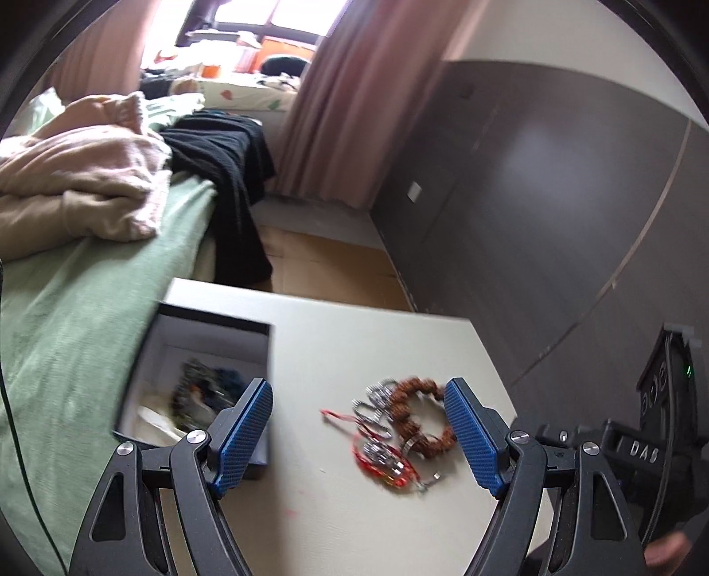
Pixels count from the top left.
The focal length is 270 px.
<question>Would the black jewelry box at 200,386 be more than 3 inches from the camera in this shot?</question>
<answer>Yes.</answer>
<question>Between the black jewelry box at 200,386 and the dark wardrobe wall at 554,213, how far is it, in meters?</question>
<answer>0.842 meters.</answer>
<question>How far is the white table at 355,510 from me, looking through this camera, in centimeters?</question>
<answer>17.6 centimeters.</answer>
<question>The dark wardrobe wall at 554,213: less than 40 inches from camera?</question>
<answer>Yes.</answer>
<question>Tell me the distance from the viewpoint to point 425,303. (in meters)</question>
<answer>1.100 meters.</answer>
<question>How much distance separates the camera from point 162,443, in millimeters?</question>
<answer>135 millimeters.</answer>
